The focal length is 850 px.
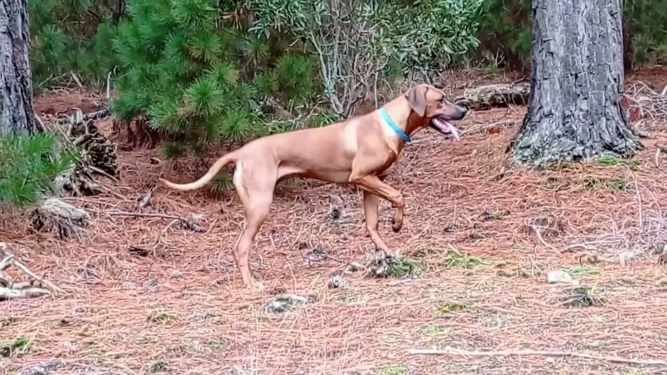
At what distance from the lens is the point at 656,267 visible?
443 centimetres

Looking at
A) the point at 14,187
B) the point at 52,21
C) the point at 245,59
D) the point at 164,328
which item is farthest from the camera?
the point at 52,21

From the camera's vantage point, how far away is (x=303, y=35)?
22.6ft

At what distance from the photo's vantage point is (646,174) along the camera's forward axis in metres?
6.03

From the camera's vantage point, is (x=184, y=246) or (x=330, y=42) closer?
(x=184, y=246)

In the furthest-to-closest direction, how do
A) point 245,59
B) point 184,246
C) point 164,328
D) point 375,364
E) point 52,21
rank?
point 52,21 → point 245,59 → point 184,246 → point 164,328 → point 375,364

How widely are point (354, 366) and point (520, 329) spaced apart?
0.76 m

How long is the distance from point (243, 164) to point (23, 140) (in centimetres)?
121

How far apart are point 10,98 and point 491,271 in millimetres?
3355

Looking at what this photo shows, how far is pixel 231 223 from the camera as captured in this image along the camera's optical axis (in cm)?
623

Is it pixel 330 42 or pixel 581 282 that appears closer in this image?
pixel 581 282

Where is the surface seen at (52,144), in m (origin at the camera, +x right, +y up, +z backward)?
(-1.56, 0.24, -4.73)

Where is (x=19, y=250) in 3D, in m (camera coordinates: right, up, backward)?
(-1.90, -0.38, -5.16)

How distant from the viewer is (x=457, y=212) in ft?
19.6

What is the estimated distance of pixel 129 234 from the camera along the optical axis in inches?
229

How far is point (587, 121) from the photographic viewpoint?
20.7ft

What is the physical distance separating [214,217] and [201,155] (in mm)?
602

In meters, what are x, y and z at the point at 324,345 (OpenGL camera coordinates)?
(-0.03, -0.64, -3.43)

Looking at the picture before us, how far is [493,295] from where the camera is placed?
4016mm

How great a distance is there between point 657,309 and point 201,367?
1.96 metres

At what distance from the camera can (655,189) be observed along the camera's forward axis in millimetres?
5824

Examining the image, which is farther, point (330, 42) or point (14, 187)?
point (330, 42)

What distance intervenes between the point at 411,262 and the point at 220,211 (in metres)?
2.21
